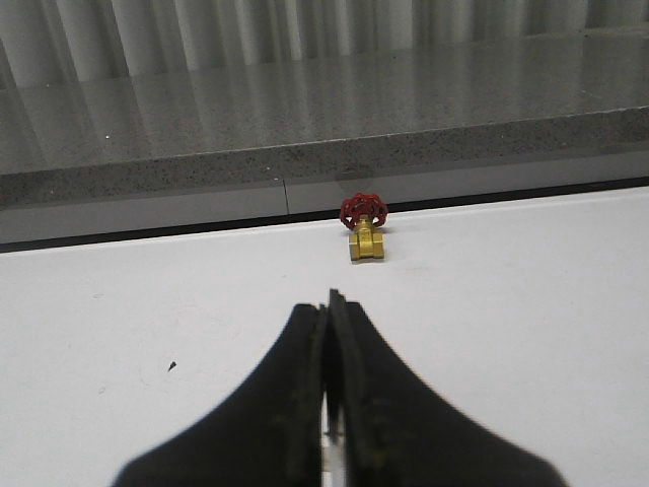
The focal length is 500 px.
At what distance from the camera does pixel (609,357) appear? It's 345 mm away.
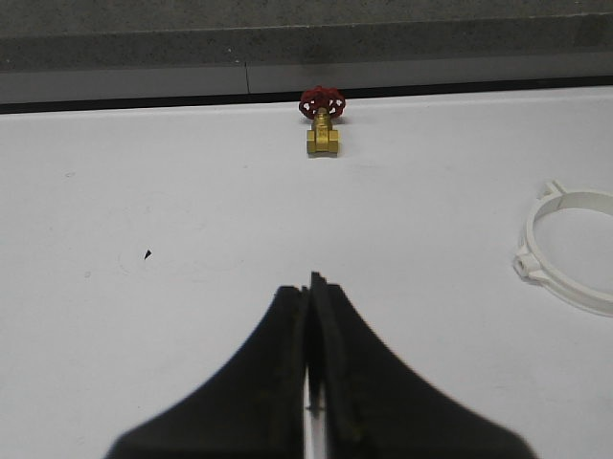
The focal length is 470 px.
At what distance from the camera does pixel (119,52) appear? It's 517 mm away.
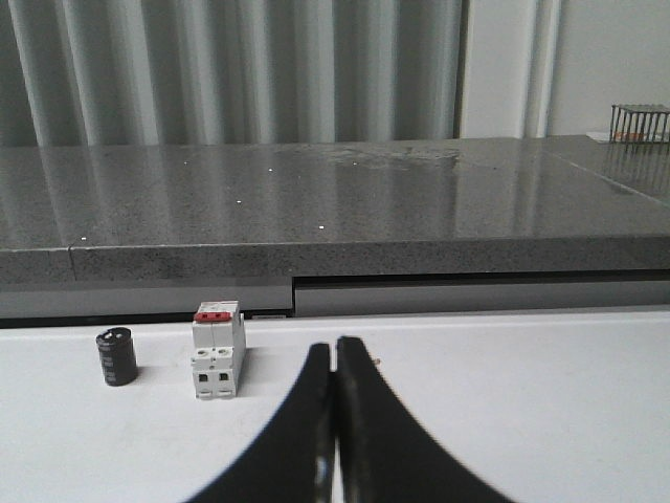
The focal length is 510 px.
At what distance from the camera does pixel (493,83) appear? It's 1031 mm away.
